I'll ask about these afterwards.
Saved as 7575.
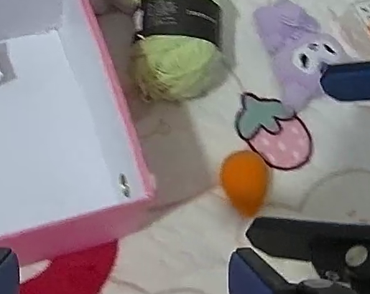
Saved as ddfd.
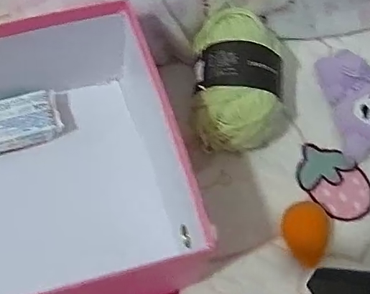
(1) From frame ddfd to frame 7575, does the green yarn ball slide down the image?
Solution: no
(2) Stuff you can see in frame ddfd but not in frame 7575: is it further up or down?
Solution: up
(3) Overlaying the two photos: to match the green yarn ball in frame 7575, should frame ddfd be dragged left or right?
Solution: left
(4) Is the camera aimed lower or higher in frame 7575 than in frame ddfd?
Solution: lower
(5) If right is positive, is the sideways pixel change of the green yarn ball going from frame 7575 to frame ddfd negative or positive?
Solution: positive
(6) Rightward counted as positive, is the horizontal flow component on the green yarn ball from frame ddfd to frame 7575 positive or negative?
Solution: negative
